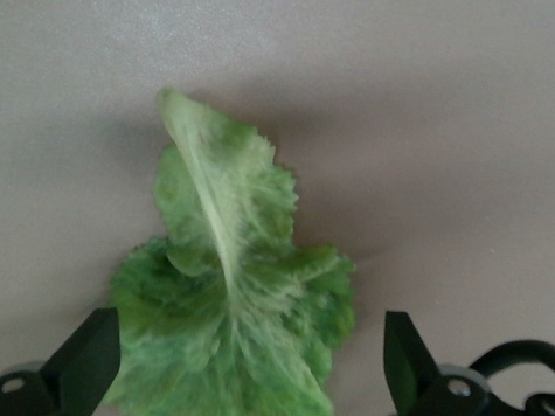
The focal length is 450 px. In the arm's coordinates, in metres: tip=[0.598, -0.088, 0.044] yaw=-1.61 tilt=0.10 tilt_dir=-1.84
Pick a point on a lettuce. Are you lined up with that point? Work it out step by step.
Lettuce: pixel (234, 314)
Going straight down, the gripper lands at: (252, 282)
Error right in the image ≈ -0.008 m
Error up in the image ≈ -0.015 m
Image right, in the arm's axes = (cos(yaw), sin(yaw)) = (cos(-1.61), sin(-1.61)) = (-0.039, -0.999)
Image up, in the arm's axes = (-sin(yaw), cos(yaw)) = (0.999, -0.039)
Move = error right * image right + error up * image up = -0.008 * (-0.039, -0.999) + (-0.015) * (0.999, -0.039) = (-0.015, 0.009) m
Goal = tip + move = (0.598, -0.088) + (-0.015, 0.009) = (0.583, -0.079) m
Distance to move = sqrt((-0.015)^2 + 0.009^2) = 0.017 m
Lined up (within 0.02 m)? 0.017 < 0.02, so yes
